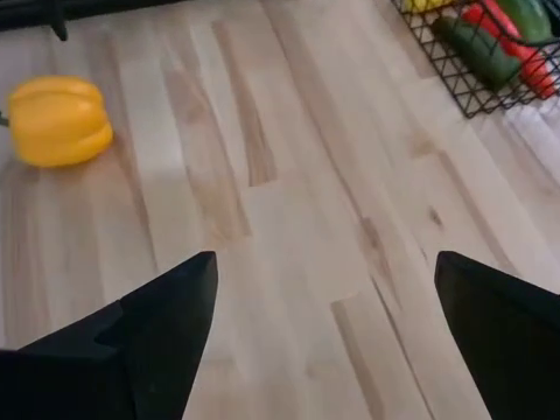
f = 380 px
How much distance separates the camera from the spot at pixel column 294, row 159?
384 mm
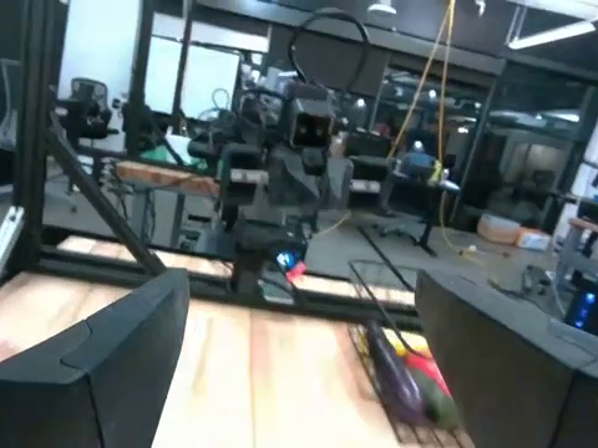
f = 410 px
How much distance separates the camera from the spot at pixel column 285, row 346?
598 mm
